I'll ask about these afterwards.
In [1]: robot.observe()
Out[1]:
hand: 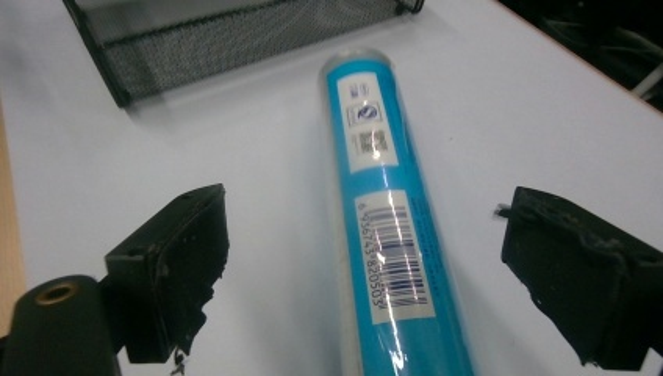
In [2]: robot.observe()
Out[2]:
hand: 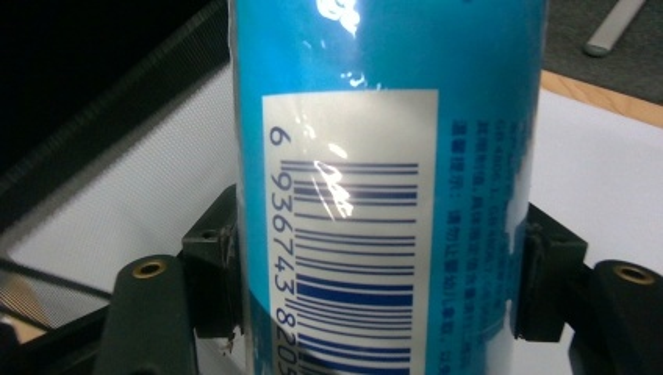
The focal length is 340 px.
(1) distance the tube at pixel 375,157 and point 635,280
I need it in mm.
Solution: 55 millimetres
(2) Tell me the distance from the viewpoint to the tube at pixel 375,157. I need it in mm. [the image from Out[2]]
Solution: 50 millimetres
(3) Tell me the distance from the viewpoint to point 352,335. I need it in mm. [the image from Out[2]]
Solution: 55 millimetres
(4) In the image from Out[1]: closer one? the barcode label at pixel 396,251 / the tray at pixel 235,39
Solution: The barcode label
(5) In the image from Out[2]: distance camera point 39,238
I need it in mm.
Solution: 390 millimetres
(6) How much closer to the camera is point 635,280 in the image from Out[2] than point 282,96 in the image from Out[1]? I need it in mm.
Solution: 218 millimetres
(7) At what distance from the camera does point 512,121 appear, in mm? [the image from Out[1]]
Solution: 295 millimetres
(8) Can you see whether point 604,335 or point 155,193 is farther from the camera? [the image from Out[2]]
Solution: Point 155,193
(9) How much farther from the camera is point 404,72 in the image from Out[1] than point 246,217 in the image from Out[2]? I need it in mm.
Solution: 252 millimetres
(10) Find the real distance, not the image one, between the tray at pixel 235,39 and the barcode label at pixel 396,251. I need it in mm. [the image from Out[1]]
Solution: 208 millimetres
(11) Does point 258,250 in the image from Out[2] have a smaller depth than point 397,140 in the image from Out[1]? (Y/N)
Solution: Y
